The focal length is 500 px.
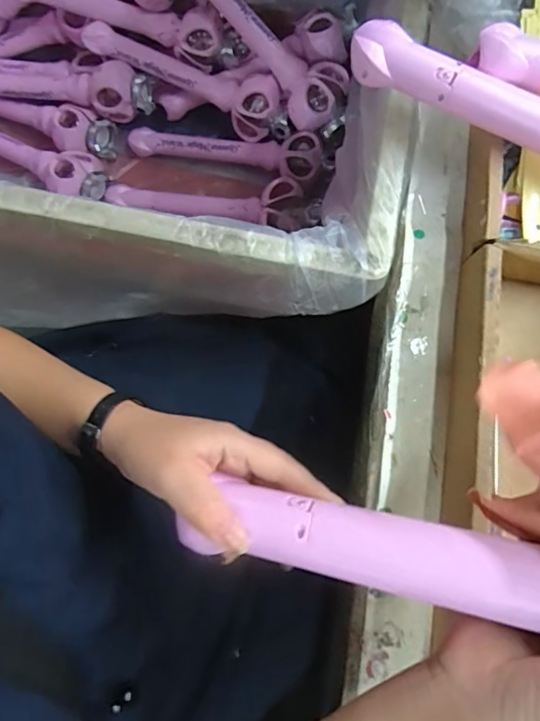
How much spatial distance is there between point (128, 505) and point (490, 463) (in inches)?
10.26

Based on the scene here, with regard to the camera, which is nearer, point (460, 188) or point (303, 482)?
point (303, 482)

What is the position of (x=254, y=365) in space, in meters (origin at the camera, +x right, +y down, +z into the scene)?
(-0.017, 0.003, 0.532)

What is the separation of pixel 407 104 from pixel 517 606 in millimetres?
393

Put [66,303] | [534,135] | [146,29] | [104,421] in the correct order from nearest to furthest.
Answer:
[104,421] < [534,135] < [66,303] < [146,29]

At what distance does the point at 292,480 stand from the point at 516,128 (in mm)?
324

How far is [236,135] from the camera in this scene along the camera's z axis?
32.38 inches

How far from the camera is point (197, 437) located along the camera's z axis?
309 millimetres

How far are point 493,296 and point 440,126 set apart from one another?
197 millimetres

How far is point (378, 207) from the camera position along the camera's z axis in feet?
1.378

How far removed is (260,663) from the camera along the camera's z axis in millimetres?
481

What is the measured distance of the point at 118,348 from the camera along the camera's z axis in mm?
508

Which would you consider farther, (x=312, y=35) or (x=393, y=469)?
(x=312, y=35)

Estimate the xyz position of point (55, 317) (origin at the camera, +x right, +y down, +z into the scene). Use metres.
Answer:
(-0.260, -0.054, 0.595)

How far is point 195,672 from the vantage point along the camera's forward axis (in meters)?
0.447

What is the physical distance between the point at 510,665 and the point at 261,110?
2.502 feet

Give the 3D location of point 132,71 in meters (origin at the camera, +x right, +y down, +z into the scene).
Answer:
(-0.221, -0.466, 0.747)

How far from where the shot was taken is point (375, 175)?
0.429 metres

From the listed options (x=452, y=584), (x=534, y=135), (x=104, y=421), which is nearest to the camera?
(x=452, y=584)

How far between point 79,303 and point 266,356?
239 millimetres

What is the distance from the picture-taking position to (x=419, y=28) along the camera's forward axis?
1.531ft

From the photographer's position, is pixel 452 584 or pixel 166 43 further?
pixel 166 43

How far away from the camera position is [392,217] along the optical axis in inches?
16.64
